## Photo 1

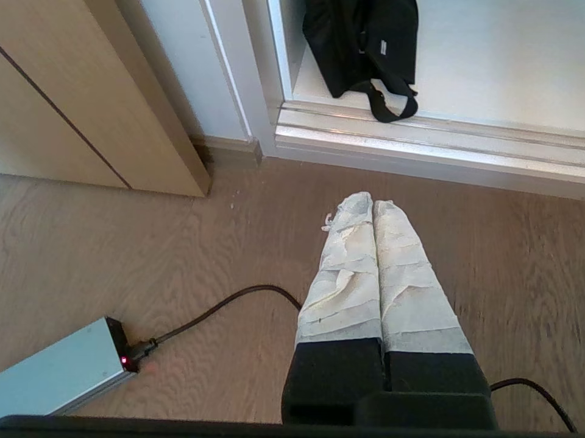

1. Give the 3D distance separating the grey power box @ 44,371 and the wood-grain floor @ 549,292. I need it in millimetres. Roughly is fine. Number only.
892
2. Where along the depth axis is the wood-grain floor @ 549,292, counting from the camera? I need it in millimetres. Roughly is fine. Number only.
690
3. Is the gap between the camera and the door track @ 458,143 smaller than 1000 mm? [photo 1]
yes
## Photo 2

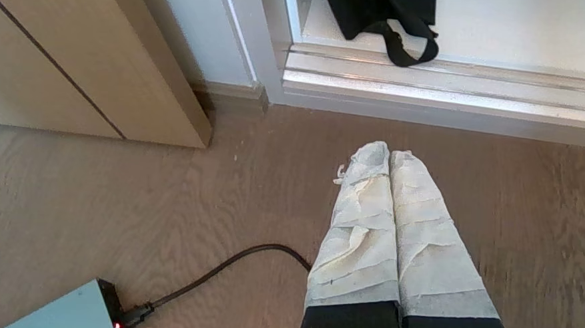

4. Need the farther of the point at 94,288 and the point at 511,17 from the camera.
point at 511,17
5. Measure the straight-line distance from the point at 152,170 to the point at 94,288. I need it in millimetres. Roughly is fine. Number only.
237
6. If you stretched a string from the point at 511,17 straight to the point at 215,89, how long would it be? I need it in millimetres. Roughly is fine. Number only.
600
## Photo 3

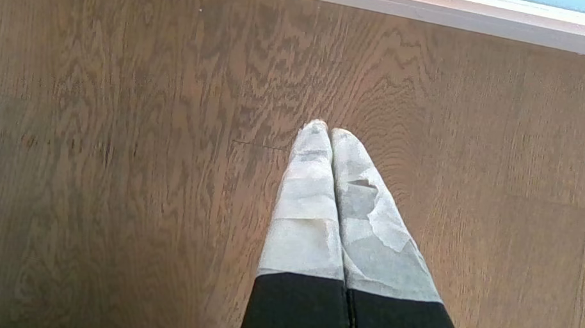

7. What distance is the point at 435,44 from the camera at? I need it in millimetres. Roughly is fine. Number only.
610
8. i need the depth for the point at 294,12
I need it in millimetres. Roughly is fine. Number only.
600
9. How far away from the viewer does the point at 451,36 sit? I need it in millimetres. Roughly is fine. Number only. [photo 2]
818
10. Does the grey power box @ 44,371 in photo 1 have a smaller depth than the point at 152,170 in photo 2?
yes
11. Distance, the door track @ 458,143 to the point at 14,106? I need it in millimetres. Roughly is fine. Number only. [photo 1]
762
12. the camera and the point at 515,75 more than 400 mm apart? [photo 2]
yes
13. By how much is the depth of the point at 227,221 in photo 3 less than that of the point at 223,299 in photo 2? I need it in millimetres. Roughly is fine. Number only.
122
